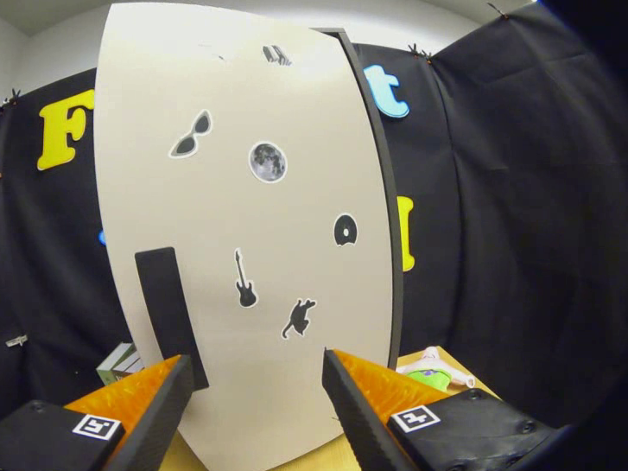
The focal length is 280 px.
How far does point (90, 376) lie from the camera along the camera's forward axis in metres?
0.680

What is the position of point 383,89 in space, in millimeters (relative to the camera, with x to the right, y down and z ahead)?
(316, -672, 996)

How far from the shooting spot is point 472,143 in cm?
103.0

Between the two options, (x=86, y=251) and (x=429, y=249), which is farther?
(x=429, y=249)

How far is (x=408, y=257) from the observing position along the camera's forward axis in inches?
43.95

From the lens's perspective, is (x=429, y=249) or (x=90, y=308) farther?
(x=429, y=249)

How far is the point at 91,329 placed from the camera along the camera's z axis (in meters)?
0.690

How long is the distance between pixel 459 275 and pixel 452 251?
143 mm

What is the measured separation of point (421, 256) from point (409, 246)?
0.083 m

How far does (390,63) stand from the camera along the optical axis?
1017 mm

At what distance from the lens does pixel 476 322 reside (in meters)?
1.113

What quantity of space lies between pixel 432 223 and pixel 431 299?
0.387 metres

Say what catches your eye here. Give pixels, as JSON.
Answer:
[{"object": "dark handle", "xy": [167, 304]}, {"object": "tall cream cabinet door", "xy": [246, 244]}]

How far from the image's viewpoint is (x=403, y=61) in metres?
1.036

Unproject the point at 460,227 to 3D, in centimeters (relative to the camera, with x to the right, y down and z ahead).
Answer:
(67.7, -4.1, 117.4)

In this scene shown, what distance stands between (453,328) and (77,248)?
1.649 metres

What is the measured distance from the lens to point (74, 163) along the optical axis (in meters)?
0.673
